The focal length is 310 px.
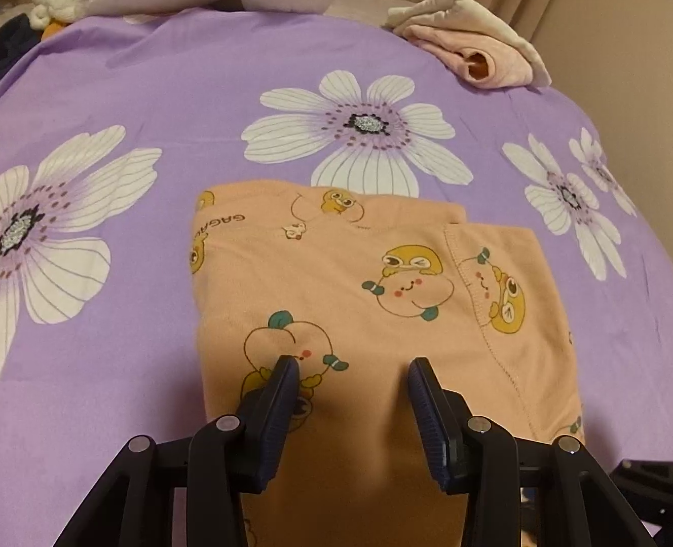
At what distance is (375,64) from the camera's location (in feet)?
1.178

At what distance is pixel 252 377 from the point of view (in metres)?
0.099

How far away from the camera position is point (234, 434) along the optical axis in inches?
2.78

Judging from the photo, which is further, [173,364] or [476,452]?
[173,364]

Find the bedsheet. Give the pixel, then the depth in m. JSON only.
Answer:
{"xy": [153, 90], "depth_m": 0.260}

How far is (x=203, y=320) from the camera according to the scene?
0.109 meters

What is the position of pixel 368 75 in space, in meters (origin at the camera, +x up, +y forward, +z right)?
(0.261, 0.352, 0.037)

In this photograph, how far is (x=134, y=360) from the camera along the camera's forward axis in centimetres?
11.9

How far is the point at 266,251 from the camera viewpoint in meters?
0.135

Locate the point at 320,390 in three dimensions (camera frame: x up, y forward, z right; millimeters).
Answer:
(-42, 106, -6)

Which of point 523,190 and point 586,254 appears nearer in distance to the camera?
point 586,254

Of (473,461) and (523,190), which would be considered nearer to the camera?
(473,461)

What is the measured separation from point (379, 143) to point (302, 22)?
25.4 cm

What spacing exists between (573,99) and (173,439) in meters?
1.476

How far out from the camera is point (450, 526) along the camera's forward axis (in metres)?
0.079

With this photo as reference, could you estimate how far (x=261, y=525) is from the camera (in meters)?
0.073

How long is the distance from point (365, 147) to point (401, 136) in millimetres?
54

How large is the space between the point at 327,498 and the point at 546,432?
0.351ft
